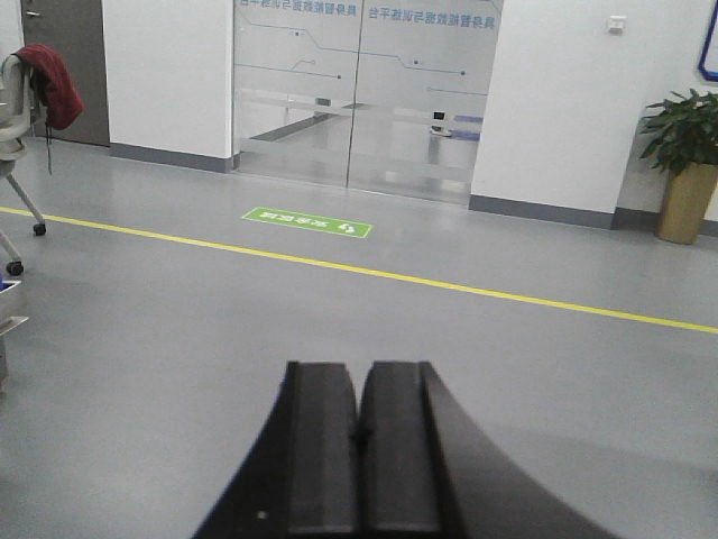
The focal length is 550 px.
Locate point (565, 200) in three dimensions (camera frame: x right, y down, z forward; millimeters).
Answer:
(1423, -358, 3831)

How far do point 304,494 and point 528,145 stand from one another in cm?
394.4

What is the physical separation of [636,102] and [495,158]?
0.929 metres

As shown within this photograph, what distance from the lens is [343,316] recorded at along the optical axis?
2230mm

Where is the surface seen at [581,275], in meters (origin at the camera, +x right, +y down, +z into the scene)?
(1.165, 0.123, 2.918)

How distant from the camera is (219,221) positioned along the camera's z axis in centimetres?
320.1

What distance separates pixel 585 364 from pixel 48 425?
175.3cm

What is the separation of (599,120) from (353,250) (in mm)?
1947

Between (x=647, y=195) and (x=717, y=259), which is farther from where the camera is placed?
(x=647, y=195)

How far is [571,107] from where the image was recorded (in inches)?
144.01

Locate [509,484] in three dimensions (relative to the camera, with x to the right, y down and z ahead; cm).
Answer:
(2.3, 3.6, 8.5)

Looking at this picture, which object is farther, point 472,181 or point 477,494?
point 472,181

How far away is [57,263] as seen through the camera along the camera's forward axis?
2.447 m

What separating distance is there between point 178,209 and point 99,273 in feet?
3.286

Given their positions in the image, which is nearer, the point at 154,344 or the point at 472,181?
the point at 154,344

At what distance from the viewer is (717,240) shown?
12.405 feet

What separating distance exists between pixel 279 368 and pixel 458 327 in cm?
78.7

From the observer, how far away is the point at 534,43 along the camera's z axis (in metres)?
3.593

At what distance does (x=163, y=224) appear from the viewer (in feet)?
10.067

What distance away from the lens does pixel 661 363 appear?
6.941ft

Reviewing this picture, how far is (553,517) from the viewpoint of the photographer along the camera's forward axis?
0.253 ft

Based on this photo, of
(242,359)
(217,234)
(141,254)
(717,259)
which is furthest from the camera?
(717,259)

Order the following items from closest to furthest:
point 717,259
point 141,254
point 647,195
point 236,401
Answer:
point 236,401 < point 141,254 < point 717,259 < point 647,195
